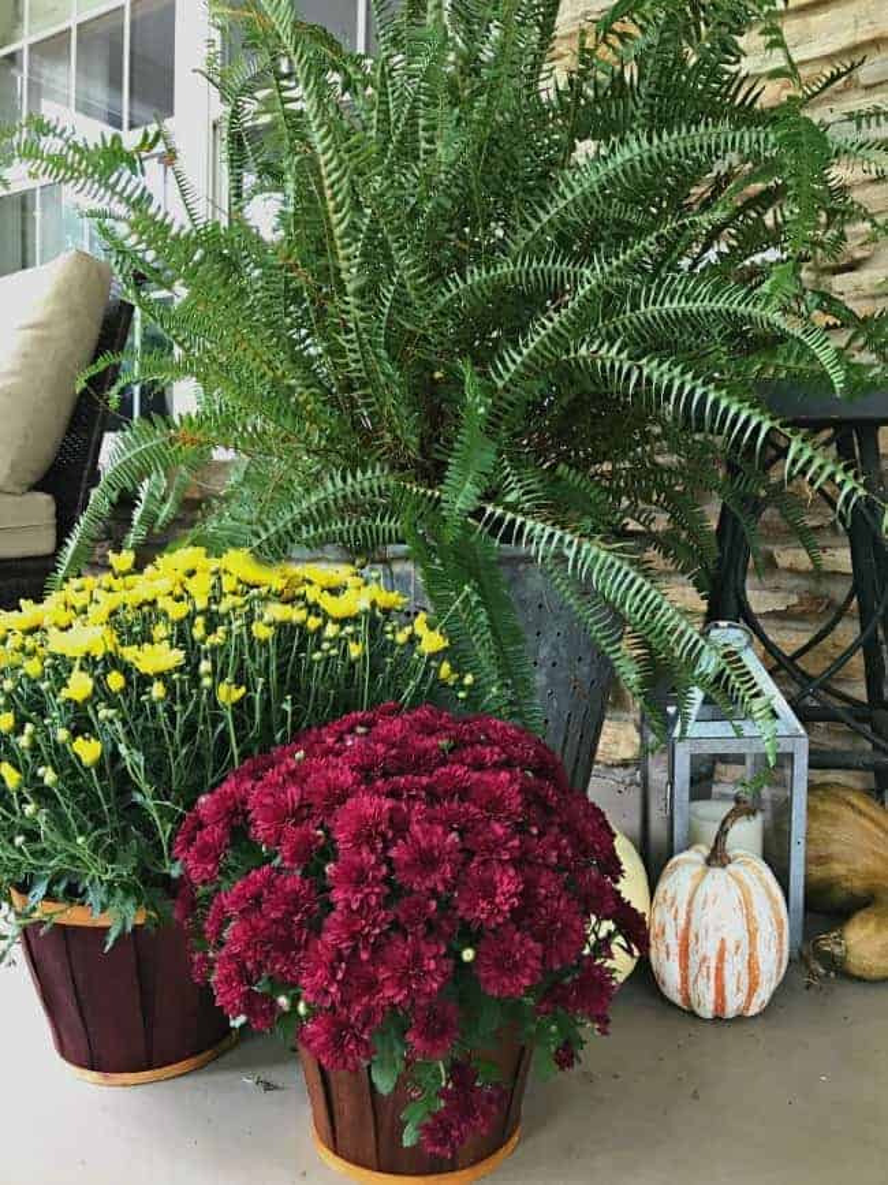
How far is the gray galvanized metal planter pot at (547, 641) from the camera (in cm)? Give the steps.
Edges: (391, 548), (595, 763)
True span ≈ 31.1 cm
Apparent span = √((595 - 391)² + (763 - 548)²) = 296 px
Focal length ≈ 990 px
Depth = focal length × true span / apparent span = 990 × 31.1 / 296 = 104.0 cm
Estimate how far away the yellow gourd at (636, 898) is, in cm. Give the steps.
Edges: (624, 834), (619, 984)
True span ≈ 15.6 cm
Apparent span = √((624 - 619)² + (984 - 834)²) = 150 px
Depth = focal length × true span / apparent span = 990 × 15.6 / 150 = 103.0 cm
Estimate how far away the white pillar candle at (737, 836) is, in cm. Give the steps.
Edges: (688, 819), (763, 833)
True span ≈ 8.5 cm
Apparent span = √((763 - 688)² + (833 - 819)²) = 76 px
Depth = focal length × true span / apparent span = 990 × 8.5 / 76 = 110.7 cm
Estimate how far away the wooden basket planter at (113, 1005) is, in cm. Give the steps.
Edges: (21, 930), (230, 1044)
True span ≈ 19.8 cm
Apparent span = √((230 - 21)² + (1044 - 930)²) = 238 px
Depth = focal length × true span / apparent span = 990 × 19.8 / 238 = 82.4 cm
